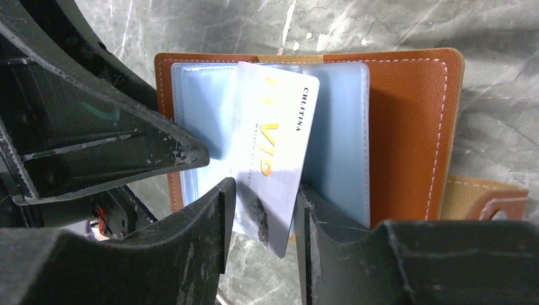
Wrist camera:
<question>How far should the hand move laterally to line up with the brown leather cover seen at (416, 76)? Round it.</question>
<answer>Roughly 0.05 m to the right for the brown leather cover seen at (416, 76).</answer>
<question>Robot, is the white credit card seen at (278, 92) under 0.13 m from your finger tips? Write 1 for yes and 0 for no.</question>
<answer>1</answer>
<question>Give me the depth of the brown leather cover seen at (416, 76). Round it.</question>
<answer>Maybe 0.09 m.</answer>
